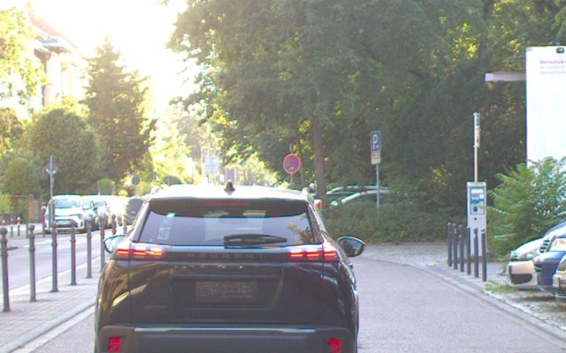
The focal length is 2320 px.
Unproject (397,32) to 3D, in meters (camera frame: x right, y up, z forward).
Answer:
(3.34, 4.18, 67.85)

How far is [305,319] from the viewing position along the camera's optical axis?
1442cm

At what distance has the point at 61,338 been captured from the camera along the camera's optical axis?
2385 centimetres

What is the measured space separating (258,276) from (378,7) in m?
59.8

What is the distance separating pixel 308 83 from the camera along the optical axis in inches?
2707

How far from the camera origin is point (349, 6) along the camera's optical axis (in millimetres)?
69887

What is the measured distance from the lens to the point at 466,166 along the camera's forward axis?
229 feet

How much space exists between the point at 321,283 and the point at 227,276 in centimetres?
60

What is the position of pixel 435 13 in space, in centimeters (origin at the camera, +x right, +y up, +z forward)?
(450, 478, 6846)

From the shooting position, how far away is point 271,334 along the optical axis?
47.6 feet

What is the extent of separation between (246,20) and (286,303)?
5506cm

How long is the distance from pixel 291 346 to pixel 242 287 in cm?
49

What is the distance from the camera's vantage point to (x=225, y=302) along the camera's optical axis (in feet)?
47.8

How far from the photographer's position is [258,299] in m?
14.5

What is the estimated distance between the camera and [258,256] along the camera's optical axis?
1456 centimetres

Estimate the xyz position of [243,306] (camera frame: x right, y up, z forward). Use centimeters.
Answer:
(-25, -80, 1435)
